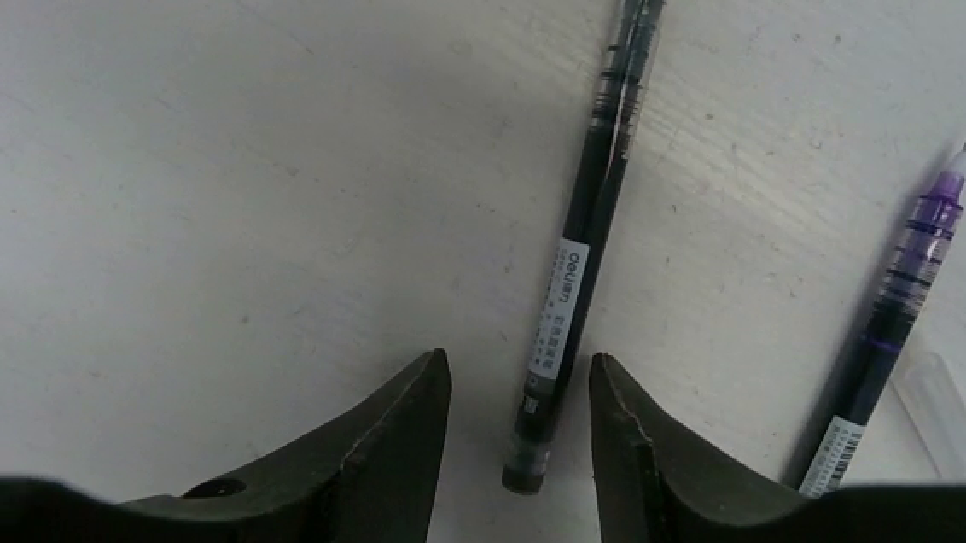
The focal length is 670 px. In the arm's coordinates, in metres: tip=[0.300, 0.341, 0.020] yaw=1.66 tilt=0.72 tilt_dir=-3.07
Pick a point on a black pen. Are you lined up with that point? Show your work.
Black pen: at (581, 245)
Spot straight below the gripper: (518, 371)
Offset right in the picture ≈ 0.013 m
Offset up in the picture ≈ 0.029 m
Picture right, in the arm's axes = (cos(yaw), sin(yaw)) = (cos(1.66), sin(1.66)) = (-0.089, 0.996)
Picture up, in the arm's axes = (-sin(yaw), cos(yaw)) = (-0.996, -0.089)
Move = offset right × picture right + offset up × picture up = 0.013 × (-0.089, 0.996) + 0.029 × (-0.996, -0.089) = (-0.030, 0.010) m
Goal = tip + move = (0.300, 0.341) + (-0.030, 0.010) = (0.270, 0.351) m
Length of the move = √((-0.030)² + 0.010²) = 0.032 m
Lined up (within 0.02 m)? 0.032 ≥ 0.02, so no
